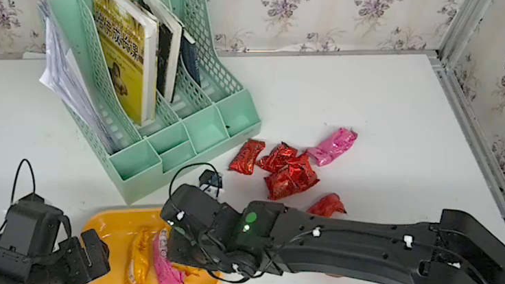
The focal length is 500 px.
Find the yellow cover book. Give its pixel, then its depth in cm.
(130, 34), 94.6 cm
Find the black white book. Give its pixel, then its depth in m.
(169, 29), 0.982 m
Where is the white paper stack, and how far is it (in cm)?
(59, 73), 79.6 cm
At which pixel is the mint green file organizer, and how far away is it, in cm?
(145, 46), 93.1 cm
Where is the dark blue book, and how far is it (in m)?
(191, 61), 1.058 m
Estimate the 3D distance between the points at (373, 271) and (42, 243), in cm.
37.6
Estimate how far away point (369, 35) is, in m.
1.255
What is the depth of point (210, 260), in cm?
68.4
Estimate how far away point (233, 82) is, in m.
1.088
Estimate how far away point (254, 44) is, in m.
1.272
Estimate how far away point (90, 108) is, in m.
0.898
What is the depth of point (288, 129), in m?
1.084
